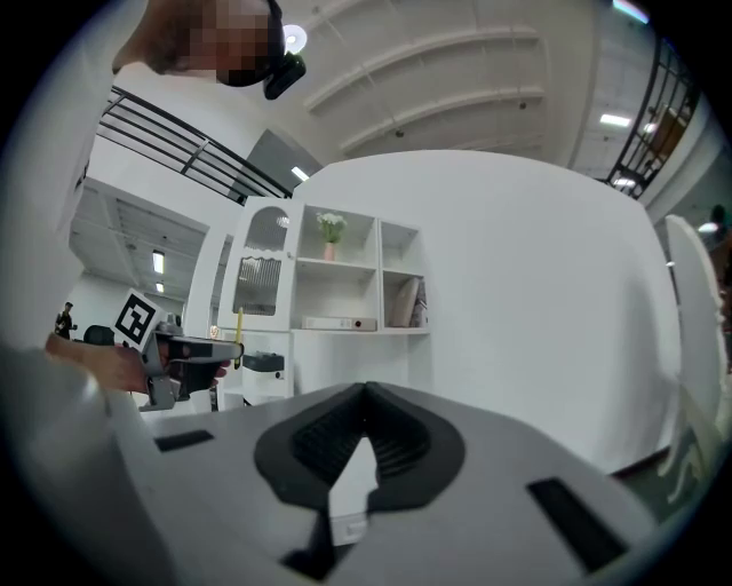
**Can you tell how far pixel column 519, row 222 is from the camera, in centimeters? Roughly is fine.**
Depth: 82 cm.

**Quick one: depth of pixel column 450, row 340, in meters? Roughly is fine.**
About 0.86 m.

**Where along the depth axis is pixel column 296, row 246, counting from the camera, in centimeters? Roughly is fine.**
I'd estimate 74 cm.

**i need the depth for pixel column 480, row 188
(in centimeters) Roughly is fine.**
101 cm or so.

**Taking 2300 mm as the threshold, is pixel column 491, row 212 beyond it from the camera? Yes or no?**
No

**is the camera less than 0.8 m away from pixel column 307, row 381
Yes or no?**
No

